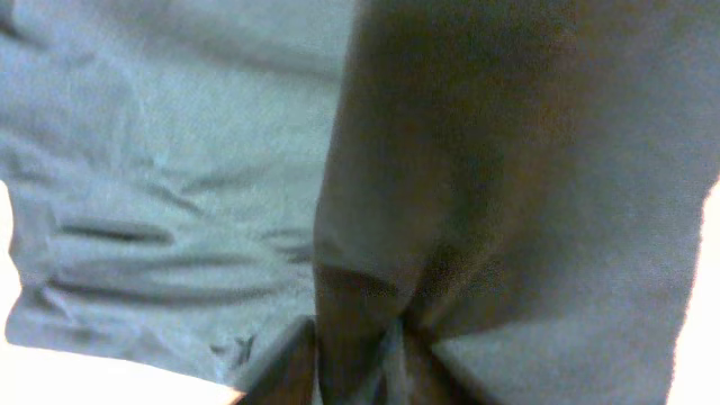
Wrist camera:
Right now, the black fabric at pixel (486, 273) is 3.1 inches from the gripper tips.
